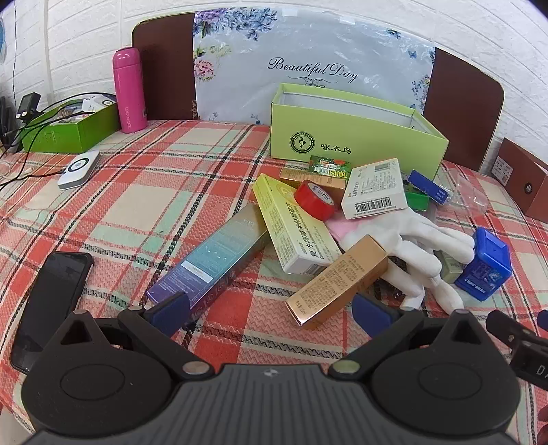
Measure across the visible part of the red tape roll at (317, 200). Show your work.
True size ~ 4.7 cm
Edges: (300, 185), (332, 217)
Size in pixels = sqrt((332 - 300)**2 + (217 - 185)**2) = 45 px
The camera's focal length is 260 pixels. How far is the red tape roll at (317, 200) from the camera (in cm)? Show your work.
Distance from the camera = focal length * true size / size in pixels = 260 * 4.7 / 45 = 27.2 cm
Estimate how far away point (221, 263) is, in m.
0.211
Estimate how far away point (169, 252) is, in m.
0.239
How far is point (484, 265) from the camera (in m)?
0.191
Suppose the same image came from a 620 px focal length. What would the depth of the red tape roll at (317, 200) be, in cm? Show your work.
Distance from the camera = focal length * true size / size in pixels = 620 * 4.7 / 45 = 64.8 cm
